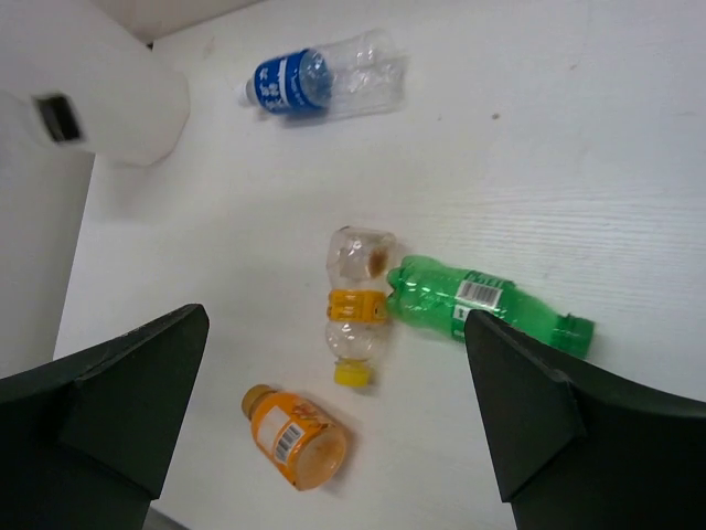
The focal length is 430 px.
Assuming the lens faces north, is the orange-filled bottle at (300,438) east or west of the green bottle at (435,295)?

west

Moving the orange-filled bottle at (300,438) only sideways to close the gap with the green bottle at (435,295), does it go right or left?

right

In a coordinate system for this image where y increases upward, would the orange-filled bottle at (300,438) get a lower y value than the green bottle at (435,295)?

yes

